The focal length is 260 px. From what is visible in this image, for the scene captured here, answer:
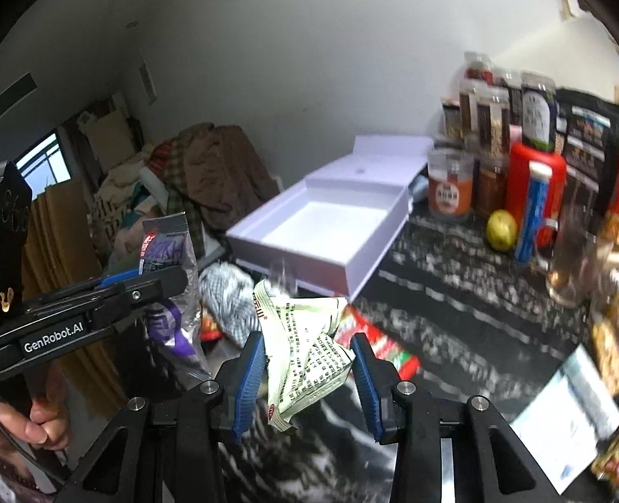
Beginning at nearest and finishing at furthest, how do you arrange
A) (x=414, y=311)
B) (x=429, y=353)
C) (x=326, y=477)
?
(x=326, y=477), (x=429, y=353), (x=414, y=311)

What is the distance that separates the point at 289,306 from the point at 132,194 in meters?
2.146

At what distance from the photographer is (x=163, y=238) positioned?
6.13 inches

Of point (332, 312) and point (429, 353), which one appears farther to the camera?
point (429, 353)

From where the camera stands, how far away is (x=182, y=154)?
2.578 feet

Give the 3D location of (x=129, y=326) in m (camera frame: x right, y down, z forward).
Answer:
(-0.314, 0.124, 0.347)

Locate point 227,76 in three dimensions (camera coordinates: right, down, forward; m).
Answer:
(-0.356, -0.778, 0.886)

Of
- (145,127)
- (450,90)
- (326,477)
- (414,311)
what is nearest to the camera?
(326,477)

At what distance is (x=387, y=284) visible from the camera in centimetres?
31.4

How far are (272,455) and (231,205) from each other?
0.862 m

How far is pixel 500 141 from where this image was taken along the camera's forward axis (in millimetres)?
290

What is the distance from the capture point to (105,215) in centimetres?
153.9

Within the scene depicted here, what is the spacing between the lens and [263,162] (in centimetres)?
107.2

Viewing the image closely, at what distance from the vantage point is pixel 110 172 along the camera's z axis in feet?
5.190

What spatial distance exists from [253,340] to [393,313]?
0.209 meters

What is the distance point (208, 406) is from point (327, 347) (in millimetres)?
57

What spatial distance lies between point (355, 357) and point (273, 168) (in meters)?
1.049

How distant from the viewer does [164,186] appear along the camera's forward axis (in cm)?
78.5

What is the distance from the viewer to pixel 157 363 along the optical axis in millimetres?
274

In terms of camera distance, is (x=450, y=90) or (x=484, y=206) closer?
(x=484, y=206)

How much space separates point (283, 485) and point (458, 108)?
2.172ft

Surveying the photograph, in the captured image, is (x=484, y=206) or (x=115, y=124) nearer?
(x=484, y=206)

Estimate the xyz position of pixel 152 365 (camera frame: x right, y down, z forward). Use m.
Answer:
(-0.216, 0.151, 0.274)
